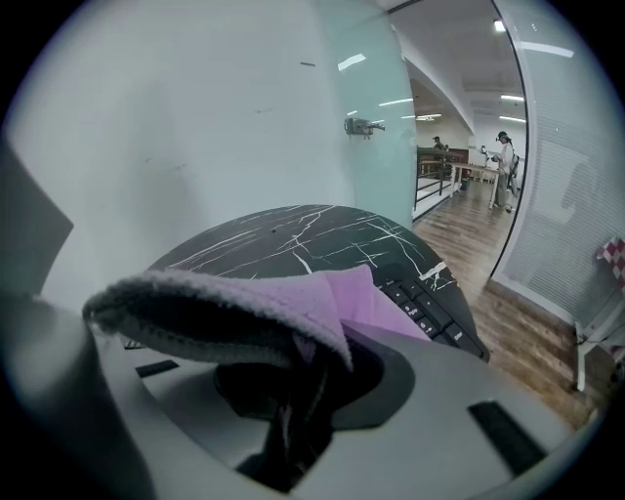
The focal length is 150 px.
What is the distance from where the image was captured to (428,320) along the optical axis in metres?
0.10

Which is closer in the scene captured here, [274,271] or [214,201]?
[274,271]

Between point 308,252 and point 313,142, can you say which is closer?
point 308,252

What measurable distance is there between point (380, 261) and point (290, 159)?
24.77 inches

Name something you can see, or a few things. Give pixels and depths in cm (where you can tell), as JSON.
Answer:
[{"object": "pink cloth", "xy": [244, 303]}, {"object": "keys", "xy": [436, 313], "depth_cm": 10.1}]

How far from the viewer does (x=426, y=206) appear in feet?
6.93

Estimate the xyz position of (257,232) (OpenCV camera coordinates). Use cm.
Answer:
(-16.4, -4.2, 39.4)

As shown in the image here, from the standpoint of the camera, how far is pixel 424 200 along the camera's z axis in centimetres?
224.3

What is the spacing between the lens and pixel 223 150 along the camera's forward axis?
0.47m

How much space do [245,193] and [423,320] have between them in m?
0.68

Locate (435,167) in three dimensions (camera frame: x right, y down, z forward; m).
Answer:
(2.634, -1.789, 2.501)

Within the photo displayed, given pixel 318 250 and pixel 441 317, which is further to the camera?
pixel 318 250

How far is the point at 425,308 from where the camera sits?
10.8 cm

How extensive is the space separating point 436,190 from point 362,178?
295.8 cm

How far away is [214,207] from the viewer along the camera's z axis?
0.52 metres

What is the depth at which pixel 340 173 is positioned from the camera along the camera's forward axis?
0.78 meters

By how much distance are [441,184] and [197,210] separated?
12.817ft

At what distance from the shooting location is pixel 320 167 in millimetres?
705
